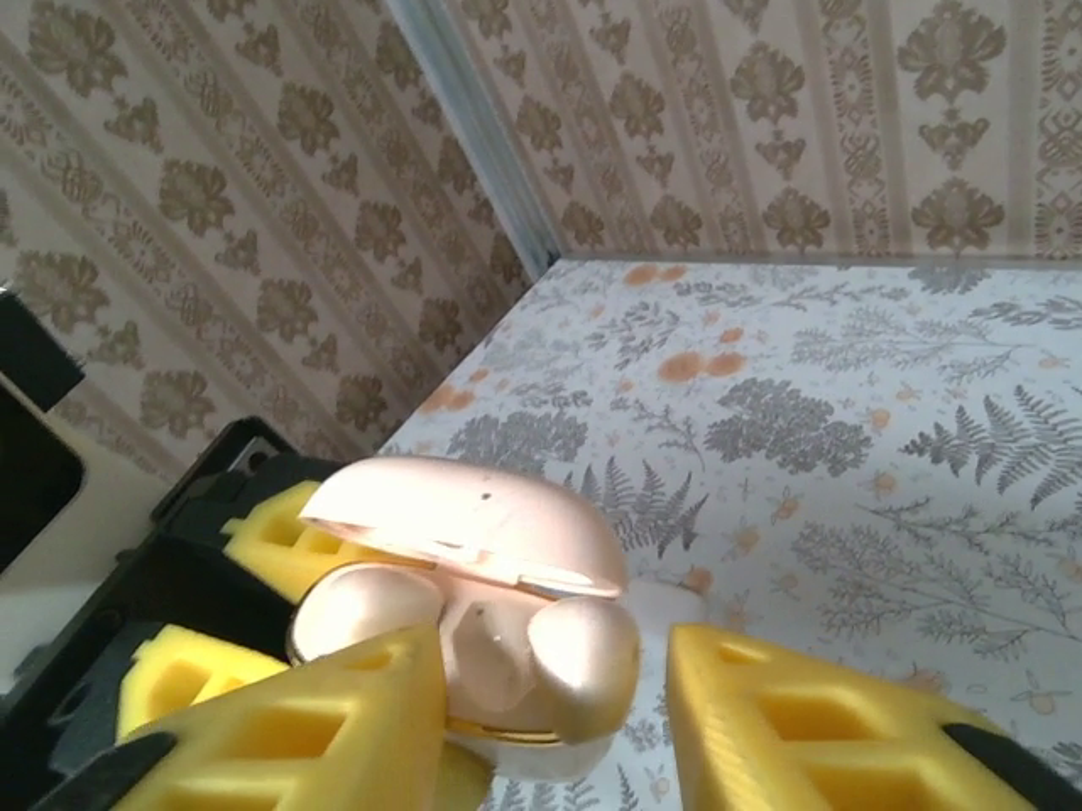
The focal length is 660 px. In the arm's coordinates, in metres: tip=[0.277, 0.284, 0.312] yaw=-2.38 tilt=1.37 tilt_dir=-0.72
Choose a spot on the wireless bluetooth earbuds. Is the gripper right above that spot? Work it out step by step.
Wireless bluetooth earbuds: pixel (575, 651)
Where the gripper would land: (554, 656)
Offset right in the image ≈ 0.005 m
Offset up in the image ≈ -0.003 m
Image right, in the arm's axes = (cos(yaw), sin(yaw)) = (cos(-2.38), sin(-2.38)) = (-0.724, -0.690)
Image up, in the arm's axes = (-sin(yaw), cos(yaw)) = (0.690, -0.724)
Move = offset right × image right + offset up × image up = 0.005 × (-0.724, -0.690) + (-0.003) × (0.690, -0.724) = (-0.006, -0.001) m
New position = tip + move = (0.277, 0.284) + (-0.006, -0.001) = (0.271, 0.283) m
Length of the move = √((-0.006)² + (-0.001)²) = 0.006 m
Lined up (within 0.02 m)? 0.006 < 0.02, so yes
